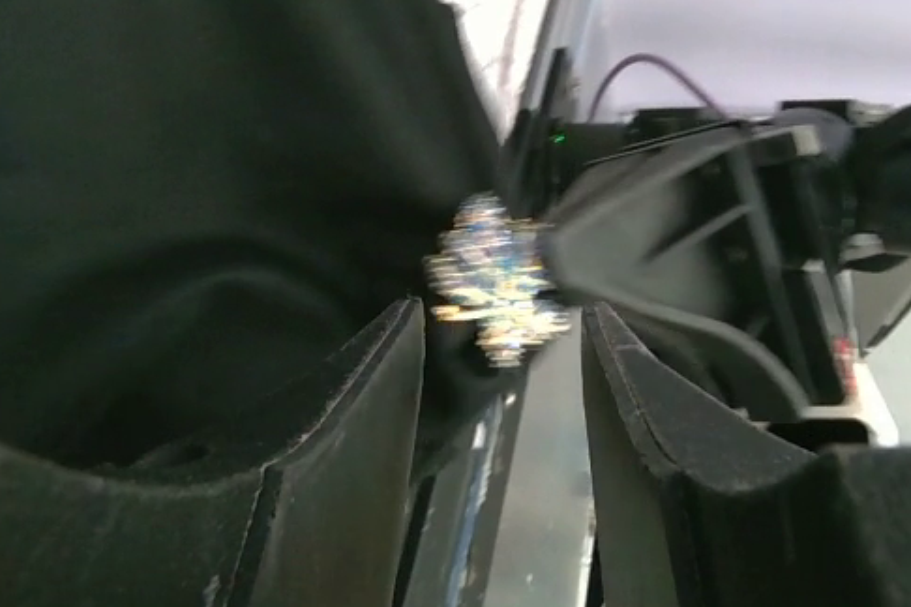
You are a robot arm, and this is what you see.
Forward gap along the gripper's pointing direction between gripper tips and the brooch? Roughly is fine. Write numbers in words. Two centimetres.
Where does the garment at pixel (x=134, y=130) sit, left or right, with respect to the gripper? Left.
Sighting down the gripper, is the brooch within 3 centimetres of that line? Yes.
